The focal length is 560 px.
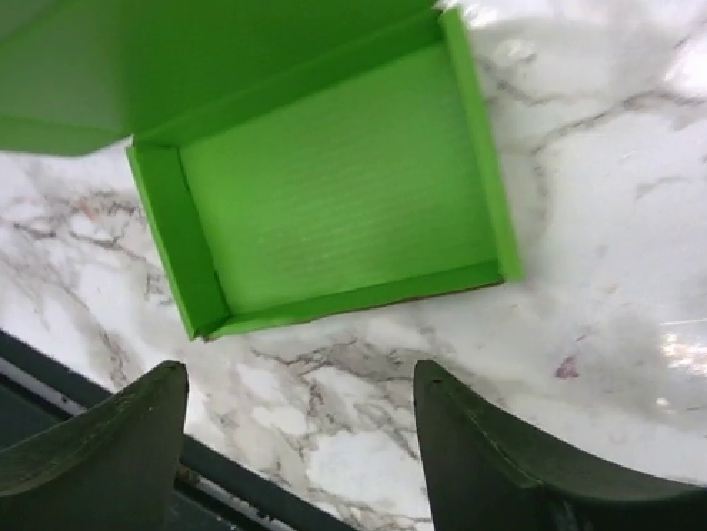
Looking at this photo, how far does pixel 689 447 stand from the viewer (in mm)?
187

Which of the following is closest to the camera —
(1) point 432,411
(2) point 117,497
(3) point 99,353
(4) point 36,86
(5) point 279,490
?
(2) point 117,497

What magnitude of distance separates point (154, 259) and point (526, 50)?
173 millimetres

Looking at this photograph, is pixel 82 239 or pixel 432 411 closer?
pixel 432 411

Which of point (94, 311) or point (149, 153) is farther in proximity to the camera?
point (94, 311)

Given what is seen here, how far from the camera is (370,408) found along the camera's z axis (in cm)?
22.8

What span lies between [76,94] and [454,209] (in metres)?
0.124

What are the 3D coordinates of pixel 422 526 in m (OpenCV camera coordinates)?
(0.029, 0.110, 0.231)

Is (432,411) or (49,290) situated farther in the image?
(49,290)

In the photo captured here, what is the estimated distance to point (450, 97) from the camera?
0.626 ft

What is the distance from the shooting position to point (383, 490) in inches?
9.21

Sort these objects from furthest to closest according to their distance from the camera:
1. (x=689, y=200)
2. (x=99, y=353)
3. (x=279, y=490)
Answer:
(x=99, y=353)
(x=279, y=490)
(x=689, y=200)

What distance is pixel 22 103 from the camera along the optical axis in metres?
0.154

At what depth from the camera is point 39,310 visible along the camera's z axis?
290mm

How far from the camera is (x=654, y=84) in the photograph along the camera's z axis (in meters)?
0.170

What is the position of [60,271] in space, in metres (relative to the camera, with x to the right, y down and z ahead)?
(-0.150, 0.003, 0.277)

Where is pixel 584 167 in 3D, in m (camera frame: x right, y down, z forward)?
(0.072, -0.030, 0.181)

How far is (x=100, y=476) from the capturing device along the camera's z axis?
0.086 meters

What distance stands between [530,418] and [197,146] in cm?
16.8

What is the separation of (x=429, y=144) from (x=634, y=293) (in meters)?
0.082

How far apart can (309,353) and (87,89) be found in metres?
0.129

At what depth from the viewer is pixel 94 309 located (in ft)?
0.900

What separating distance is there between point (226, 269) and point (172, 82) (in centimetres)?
8.9
